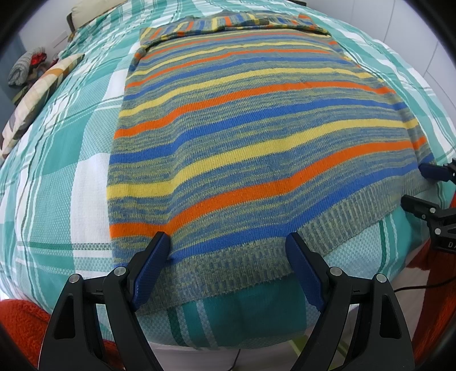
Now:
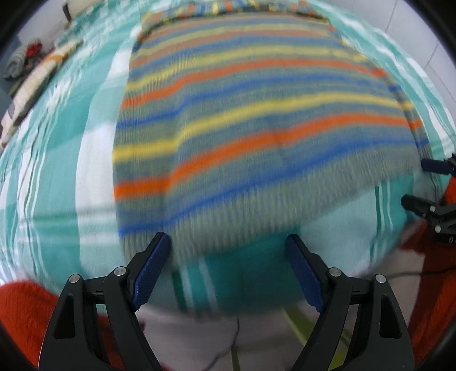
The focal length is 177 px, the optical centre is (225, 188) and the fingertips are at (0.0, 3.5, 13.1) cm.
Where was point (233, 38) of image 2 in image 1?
[232, 58]
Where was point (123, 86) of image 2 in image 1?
[118, 110]
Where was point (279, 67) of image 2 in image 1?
[281, 91]
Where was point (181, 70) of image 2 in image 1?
[176, 95]
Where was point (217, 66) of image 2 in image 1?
[214, 91]
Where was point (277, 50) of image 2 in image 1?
[278, 72]
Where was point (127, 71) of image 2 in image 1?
[123, 92]
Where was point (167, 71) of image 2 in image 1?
[162, 95]
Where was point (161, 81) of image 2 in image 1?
[156, 107]
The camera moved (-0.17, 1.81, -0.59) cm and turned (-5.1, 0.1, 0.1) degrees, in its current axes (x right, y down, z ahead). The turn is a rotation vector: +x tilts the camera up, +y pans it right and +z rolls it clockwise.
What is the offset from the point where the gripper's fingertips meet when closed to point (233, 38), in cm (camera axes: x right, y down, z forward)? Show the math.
In image 1: (232, 58)
Lens distortion: too large to triangulate
Depth: about 17.1 cm
Right of the camera: about 1.0 cm
Down from the camera: about -19.9 cm
Offset = (right, down, depth) - fingertips = (1.0, -19.9, 17.1) - (0.0, 3.5, 13.1) = (1.0, -23.4, 4.0) cm
Between the fingers? no
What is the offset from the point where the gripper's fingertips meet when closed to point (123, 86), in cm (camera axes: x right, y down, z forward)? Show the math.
In image 1: (118, 110)
Lens distortion: too large to triangulate
Depth: about 15.7 cm
Right of the camera: about -12.0 cm
Down from the camera: about -12.0 cm
Offset = (right, down, depth) - fingertips = (-12.0, -12.0, 15.7) - (0.0, 3.5, 13.1) = (-12.0, -15.5, 2.6) cm
Between the fingers? no
